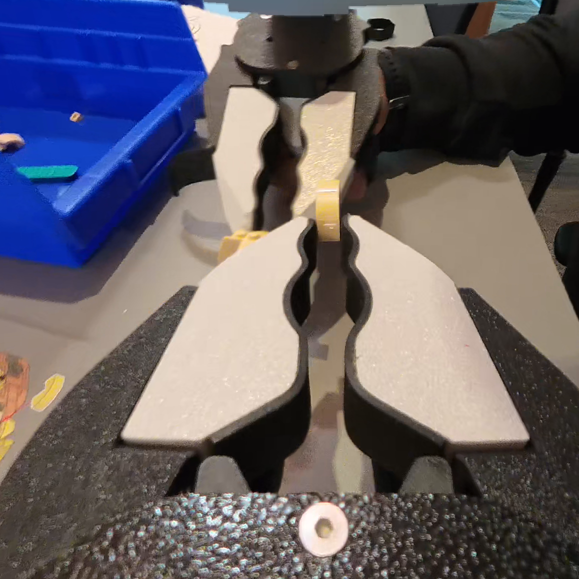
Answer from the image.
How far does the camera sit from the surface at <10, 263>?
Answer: 27.8 cm
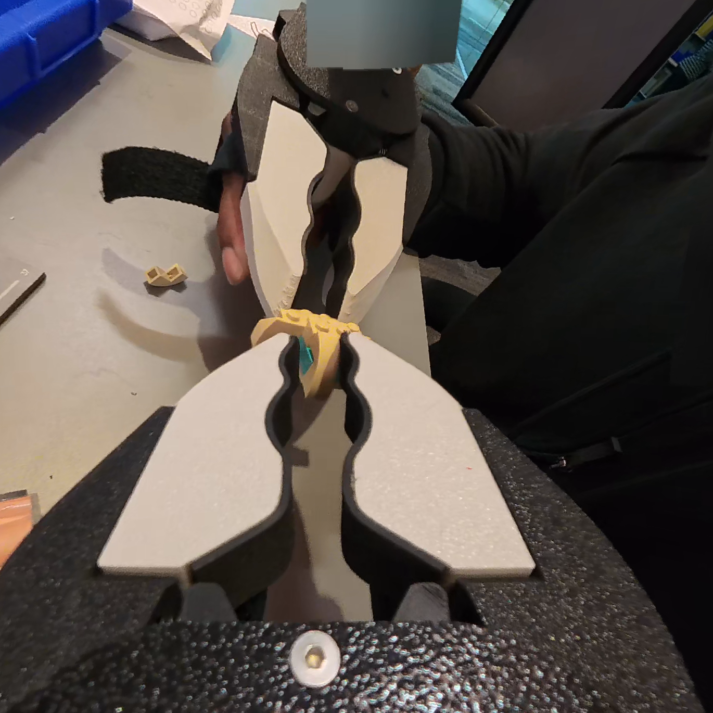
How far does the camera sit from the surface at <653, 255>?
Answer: 25.2 cm
